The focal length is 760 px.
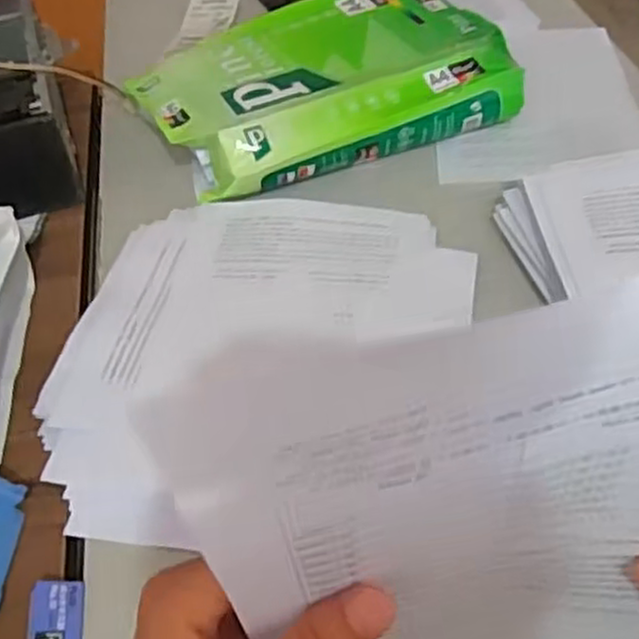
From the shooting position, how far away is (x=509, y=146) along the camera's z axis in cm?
79.2

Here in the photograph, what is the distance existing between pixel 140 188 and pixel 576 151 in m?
0.447

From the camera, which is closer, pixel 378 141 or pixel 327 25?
pixel 378 141

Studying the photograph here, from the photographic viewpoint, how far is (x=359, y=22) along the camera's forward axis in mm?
846

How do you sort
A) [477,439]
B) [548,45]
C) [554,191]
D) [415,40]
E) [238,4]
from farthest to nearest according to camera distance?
[238,4] → [548,45] → [415,40] → [554,191] → [477,439]

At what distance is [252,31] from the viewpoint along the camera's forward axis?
85.6 cm

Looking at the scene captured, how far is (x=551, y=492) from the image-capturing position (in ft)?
0.766

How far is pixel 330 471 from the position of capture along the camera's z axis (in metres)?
0.191

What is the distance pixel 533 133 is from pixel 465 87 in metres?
0.103

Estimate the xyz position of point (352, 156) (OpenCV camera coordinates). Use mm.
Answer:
(32, -160, 742)

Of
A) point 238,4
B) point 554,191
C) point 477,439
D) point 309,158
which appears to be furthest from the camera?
point 238,4

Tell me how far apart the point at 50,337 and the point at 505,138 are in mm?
498

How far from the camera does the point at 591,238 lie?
24.01 inches

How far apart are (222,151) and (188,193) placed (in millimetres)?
85

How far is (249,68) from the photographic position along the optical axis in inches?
31.37

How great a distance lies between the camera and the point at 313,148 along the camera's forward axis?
0.716 metres

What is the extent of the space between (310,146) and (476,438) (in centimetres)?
55.9

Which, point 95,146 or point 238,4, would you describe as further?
point 238,4

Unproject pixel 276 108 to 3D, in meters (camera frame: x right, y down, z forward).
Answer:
(-0.040, -0.201, 0.715)

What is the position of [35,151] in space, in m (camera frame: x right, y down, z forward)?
(-0.280, -0.165, 0.741)

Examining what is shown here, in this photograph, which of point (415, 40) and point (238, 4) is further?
point (238, 4)

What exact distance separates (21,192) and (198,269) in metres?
0.243

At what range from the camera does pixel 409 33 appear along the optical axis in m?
0.824
